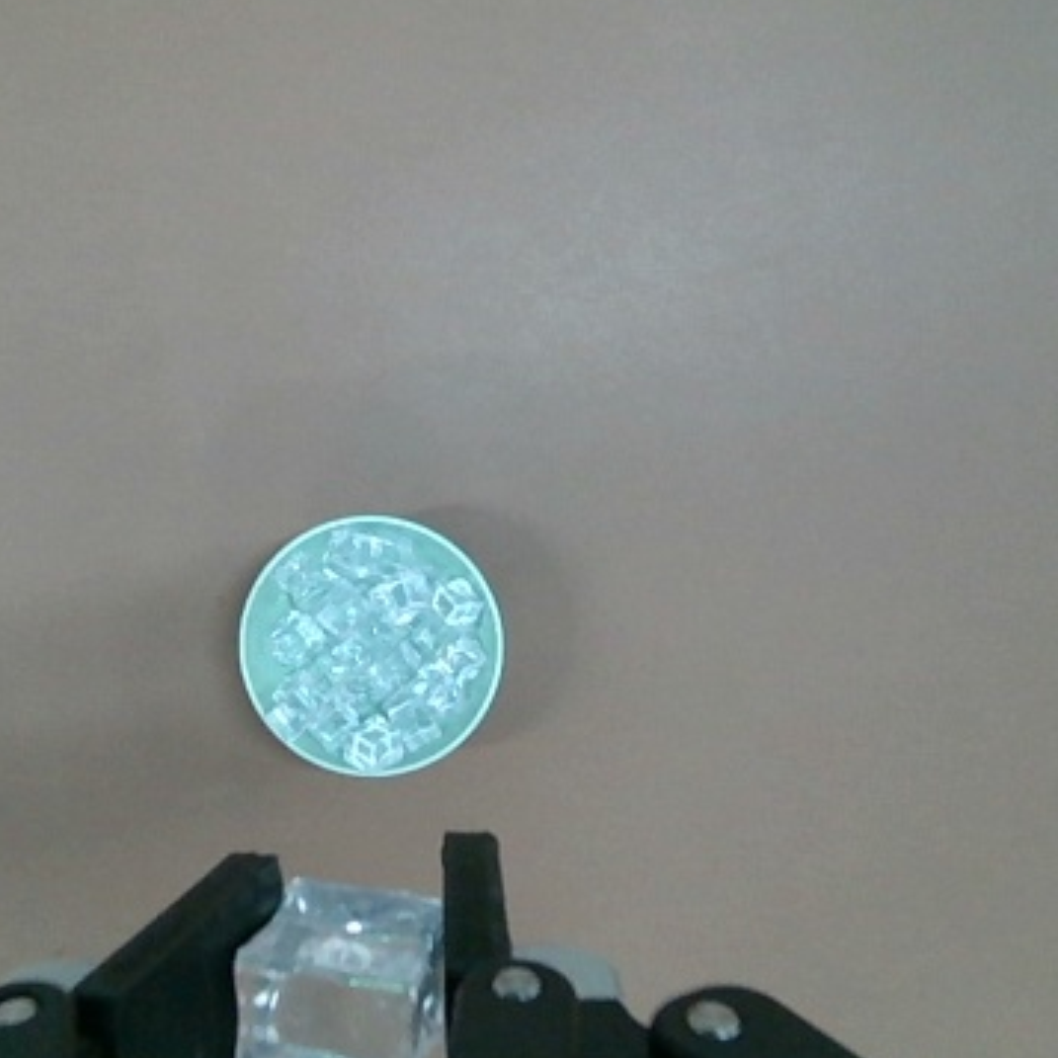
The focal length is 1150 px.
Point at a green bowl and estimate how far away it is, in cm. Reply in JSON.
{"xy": [401, 727], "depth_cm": 59.8}
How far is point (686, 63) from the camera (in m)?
0.608
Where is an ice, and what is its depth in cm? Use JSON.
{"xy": [342, 1000], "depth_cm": 13.2}
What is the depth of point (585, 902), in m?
0.641
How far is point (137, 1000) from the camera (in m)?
0.115
